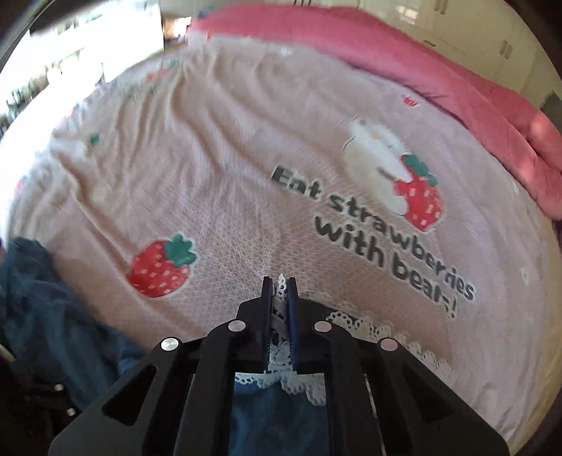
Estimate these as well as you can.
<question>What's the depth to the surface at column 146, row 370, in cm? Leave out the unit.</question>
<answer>5.1</answer>
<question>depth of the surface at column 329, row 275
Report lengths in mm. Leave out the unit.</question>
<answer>164</answer>
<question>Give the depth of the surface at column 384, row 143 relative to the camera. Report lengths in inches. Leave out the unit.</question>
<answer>9.2</answer>
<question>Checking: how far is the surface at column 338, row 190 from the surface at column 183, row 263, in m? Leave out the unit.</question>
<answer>0.158</answer>
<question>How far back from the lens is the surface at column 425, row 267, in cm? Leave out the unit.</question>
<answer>17.0</answer>
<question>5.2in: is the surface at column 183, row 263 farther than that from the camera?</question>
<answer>Yes.</answer>
